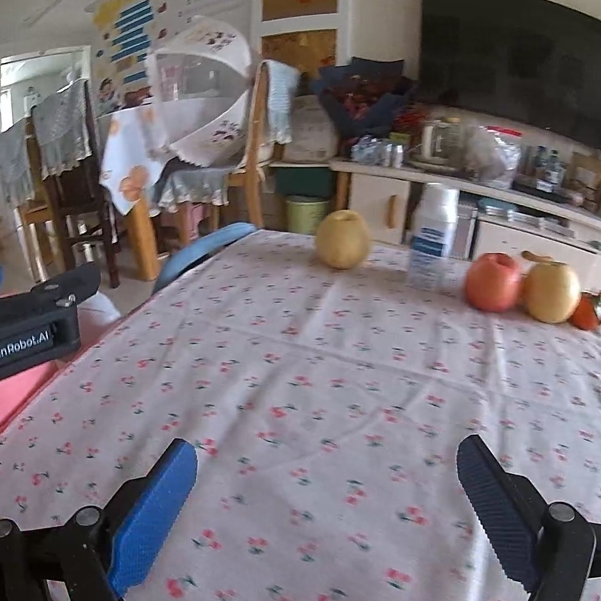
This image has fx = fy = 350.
To get the white bottle located at (436, 212) out of the picture by the longest sideways route, do I slide it right or left?
Answer: left
For someone standing in front of the camera and facing it, is the white bottle located at (436, 212) to their left or right?
Answer: left
